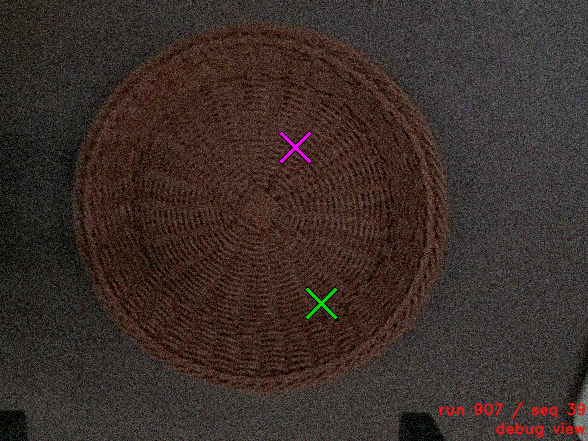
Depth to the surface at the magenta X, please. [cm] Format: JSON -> {"value_cm": 51}
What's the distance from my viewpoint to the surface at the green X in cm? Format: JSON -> {"value_cm": 54}
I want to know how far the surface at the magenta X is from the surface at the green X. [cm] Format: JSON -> {"value_cm": 14}
